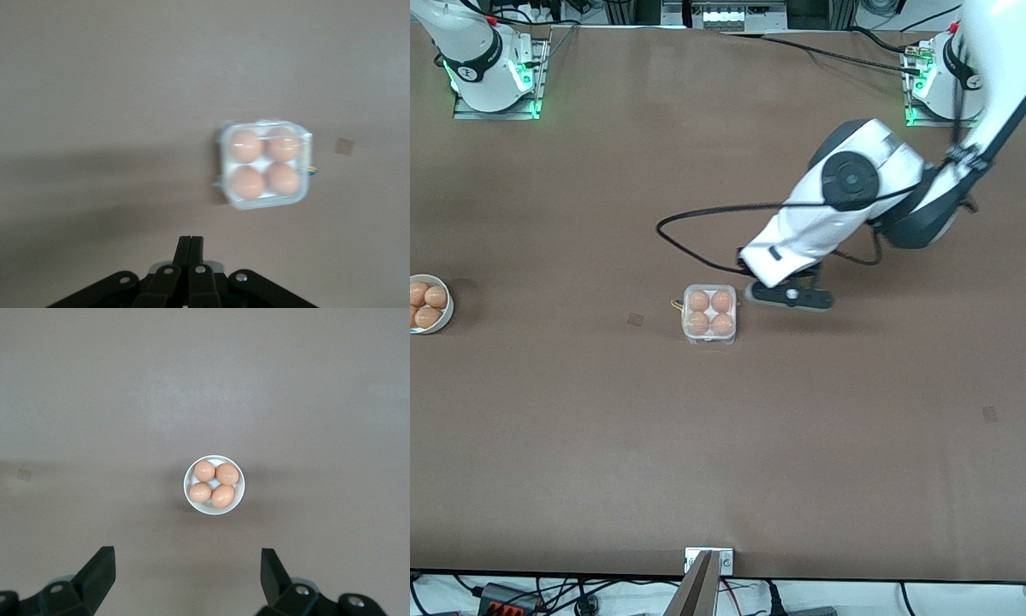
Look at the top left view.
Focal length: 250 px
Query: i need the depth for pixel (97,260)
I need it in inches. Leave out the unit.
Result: 12.7
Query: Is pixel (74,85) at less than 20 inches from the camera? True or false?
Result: true
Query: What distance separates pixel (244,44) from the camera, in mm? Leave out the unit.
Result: 314
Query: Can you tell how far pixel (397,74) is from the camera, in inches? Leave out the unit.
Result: 14.5
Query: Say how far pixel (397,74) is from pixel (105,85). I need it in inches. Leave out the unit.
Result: 16.3
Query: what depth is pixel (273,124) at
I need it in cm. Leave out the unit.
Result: 31.8
